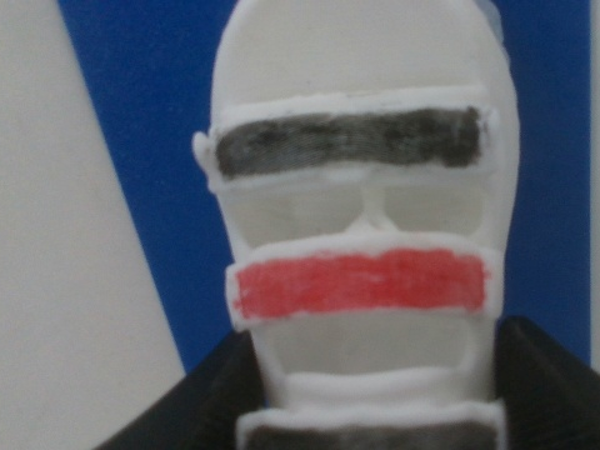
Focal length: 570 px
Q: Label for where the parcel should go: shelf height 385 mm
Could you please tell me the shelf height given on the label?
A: The label gives a shelf height of 385 mm.
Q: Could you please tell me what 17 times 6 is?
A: 17 times 6 is 102.
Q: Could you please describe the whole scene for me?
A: A white object that looks like a sandal is seen close up, with dark and red bands across it. Behind it is a blue area bordered by a pale surface. Blurry dark gripper fingers show at the bottom on both sides.
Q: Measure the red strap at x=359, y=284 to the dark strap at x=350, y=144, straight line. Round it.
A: 2 centimetres.
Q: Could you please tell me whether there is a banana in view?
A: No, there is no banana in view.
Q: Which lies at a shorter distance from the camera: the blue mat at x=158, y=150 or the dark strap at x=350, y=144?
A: The dark strap.
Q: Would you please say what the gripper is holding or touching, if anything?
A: A white, sandal-like object is between the gripper's dark fingers, though it isn't clear whether they are touching it.
